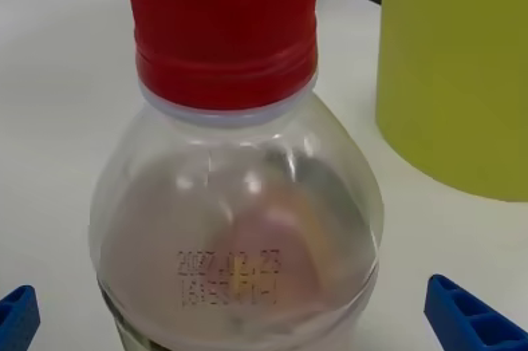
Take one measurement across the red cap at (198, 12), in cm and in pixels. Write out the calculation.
Physical span ~ 3.0 cm
Endpoints: (133, 12), (315, 12)
Span in the image = 315 - 133 = 182 px
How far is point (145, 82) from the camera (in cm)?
9.1
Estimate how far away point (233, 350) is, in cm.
10.5
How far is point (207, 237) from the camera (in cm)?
9.7
